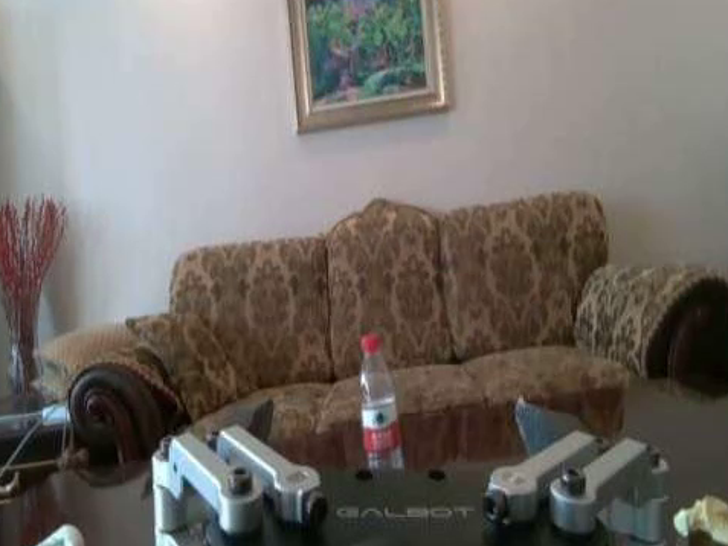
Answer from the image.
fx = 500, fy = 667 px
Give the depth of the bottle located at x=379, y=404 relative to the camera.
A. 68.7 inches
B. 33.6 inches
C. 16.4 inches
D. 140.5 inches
B
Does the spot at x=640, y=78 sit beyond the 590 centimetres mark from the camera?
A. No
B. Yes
A
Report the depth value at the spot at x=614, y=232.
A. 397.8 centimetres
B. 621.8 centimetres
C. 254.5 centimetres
C
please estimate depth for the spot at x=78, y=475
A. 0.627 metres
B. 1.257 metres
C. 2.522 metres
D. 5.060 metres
B
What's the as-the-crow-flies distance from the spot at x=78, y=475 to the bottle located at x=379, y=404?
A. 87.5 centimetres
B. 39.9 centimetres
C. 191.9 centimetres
A
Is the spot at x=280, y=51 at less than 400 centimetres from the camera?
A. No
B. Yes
B
